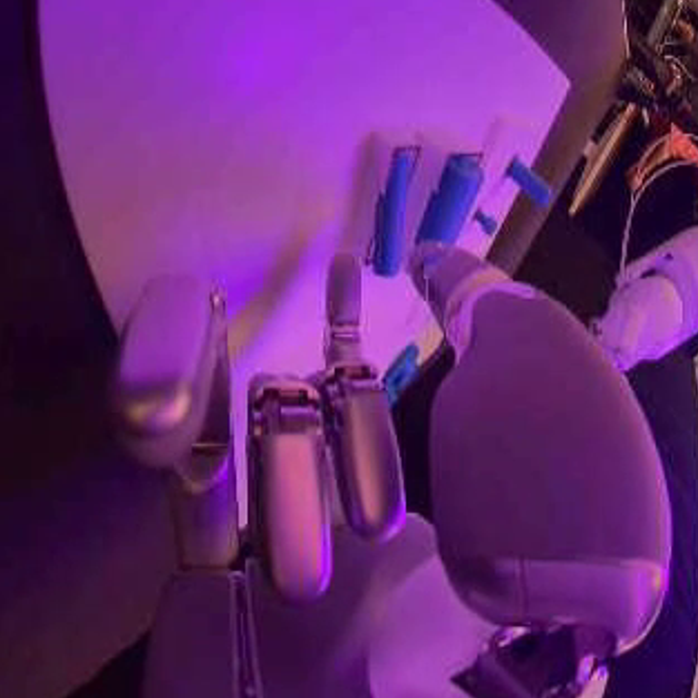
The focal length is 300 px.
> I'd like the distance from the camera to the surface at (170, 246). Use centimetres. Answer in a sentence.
The surface at (170, 246) appears at a camera distance of 8.9 centimetres.
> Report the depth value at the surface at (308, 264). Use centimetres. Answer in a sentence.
In camera coordinates, the surface at (308, 264) has a depth of 14.4 centimetres.
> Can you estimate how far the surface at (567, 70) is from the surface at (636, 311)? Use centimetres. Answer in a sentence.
A straight line from the surface at (636, 311) to the surface at (567, 70) would be 24.5 centimetres long.
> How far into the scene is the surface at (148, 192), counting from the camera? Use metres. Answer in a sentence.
From the lens, the surface at (148, 192) is about 0.074 metres away.
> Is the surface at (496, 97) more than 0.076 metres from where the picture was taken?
yes
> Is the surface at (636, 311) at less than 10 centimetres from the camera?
no
